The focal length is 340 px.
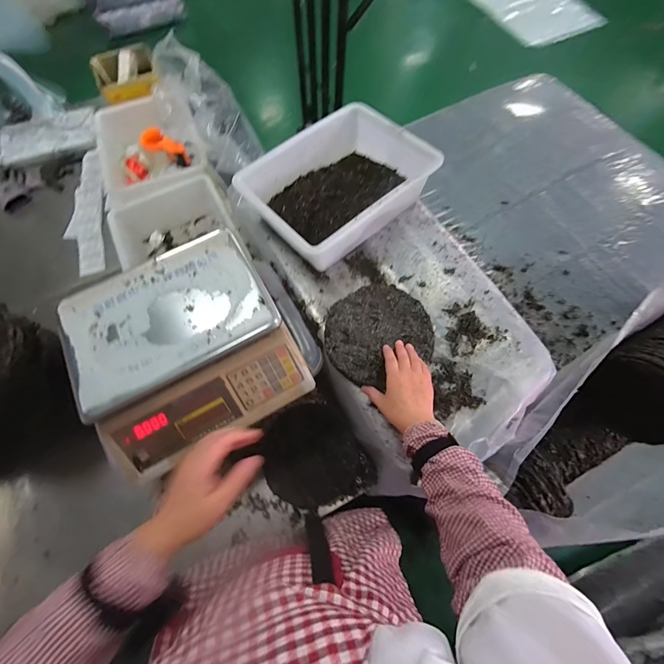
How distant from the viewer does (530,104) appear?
105.1 cm

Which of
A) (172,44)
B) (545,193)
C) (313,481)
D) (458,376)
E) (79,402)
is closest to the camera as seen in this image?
(79,402)

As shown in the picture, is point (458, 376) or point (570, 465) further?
point (570, 465)

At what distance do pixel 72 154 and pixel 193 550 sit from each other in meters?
1.23

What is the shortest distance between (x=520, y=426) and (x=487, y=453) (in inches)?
3.46

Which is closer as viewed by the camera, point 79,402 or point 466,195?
point 79,402

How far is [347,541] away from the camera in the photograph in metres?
0.53

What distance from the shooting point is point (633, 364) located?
64.3 centimetres

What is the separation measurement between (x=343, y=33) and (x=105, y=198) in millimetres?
887

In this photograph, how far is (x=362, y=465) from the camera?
699mm

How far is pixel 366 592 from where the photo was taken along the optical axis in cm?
39.4

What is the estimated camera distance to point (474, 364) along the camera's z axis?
0.62 metres

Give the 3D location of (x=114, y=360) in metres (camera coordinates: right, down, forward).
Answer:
(-0.338, 0.045, 0.525)

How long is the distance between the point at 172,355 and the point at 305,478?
1.214 ft

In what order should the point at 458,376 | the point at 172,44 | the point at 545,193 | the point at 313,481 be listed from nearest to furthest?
the point at 458,376 < the point at 313,481 < the point at 545,193 < the point at 172,44

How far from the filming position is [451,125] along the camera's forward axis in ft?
3.29

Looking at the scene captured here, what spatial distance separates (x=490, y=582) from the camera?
0.940 feet

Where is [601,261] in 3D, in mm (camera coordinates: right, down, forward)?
(633, -166, 795)

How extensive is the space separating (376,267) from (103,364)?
52.5 centimetres

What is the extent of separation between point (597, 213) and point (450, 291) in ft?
1.71

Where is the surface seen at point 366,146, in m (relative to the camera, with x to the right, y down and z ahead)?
(0.083, -0.446, 0.811)

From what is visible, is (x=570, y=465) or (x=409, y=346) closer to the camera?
(x=409, y=346)

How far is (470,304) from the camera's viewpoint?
2.203 feet
